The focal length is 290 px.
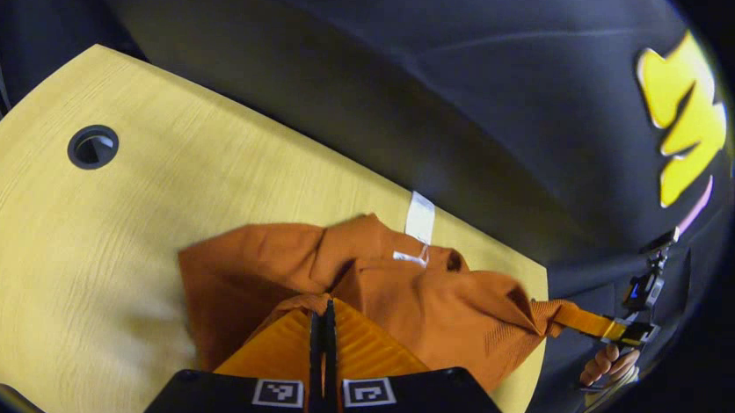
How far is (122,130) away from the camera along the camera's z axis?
0.194 m

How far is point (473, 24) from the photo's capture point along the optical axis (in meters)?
0.124

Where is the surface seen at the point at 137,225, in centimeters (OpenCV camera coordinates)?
(-19.9, 2.3, 18.5)

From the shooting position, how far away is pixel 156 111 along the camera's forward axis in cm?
22.3

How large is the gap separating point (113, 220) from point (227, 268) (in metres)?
0.118

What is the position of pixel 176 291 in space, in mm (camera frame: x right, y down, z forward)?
(-158, 86, 188)

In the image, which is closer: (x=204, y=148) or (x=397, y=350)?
(x=397, y=350)

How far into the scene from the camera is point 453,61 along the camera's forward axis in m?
0.158

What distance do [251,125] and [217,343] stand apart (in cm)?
25.5

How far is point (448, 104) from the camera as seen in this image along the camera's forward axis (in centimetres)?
19.9

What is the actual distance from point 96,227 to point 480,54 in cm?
33.5

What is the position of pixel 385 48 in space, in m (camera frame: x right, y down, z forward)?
(0.016, -0.119, 0.161)

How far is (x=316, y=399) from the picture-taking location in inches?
2.65

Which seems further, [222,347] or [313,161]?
[313,161]

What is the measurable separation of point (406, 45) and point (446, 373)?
0.197 meters

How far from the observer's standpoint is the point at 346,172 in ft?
1.092

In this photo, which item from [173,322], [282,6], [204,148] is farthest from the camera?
[204,148]

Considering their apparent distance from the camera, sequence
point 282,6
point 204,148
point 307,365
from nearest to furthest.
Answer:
point 307,365, point 282,6, point 204,148

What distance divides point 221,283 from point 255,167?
13.9 centimetres

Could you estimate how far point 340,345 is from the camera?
102 millimetres

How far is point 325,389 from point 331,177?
10.56 inches

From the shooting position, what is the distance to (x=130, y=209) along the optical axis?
0.184 m

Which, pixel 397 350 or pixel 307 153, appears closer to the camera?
pixel 397 350
